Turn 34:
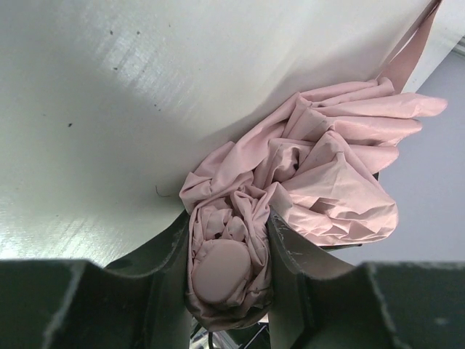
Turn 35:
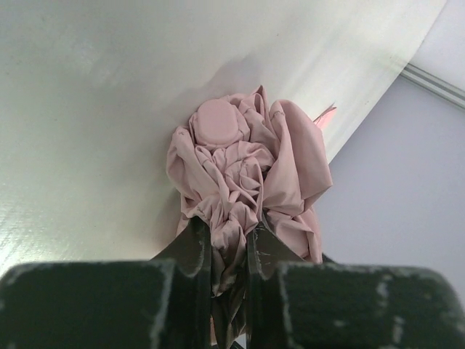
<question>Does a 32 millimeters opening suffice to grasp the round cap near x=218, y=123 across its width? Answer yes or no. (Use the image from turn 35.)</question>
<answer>Yes</answer>
